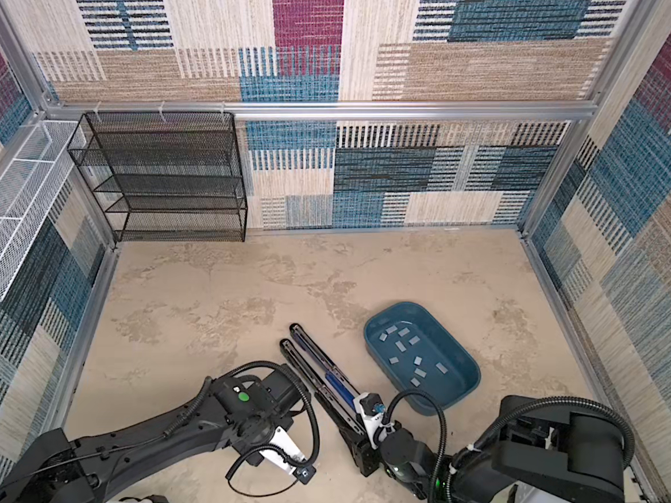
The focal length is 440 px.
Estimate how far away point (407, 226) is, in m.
1.27
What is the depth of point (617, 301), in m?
0.93
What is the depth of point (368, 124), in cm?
102.9
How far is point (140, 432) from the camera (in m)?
0.49
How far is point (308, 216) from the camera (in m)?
1.24
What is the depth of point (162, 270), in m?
1.17
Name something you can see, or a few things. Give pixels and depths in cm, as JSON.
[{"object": "black wire mesh shelf", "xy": [157, 176], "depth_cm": 112.3}, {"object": "teal plastic tray", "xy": [416, 349], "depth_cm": 99.3}]
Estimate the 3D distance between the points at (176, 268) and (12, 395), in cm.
46.4
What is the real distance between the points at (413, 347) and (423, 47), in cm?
63.6
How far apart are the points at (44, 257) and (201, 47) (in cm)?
56.4
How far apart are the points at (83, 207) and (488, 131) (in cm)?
103.5
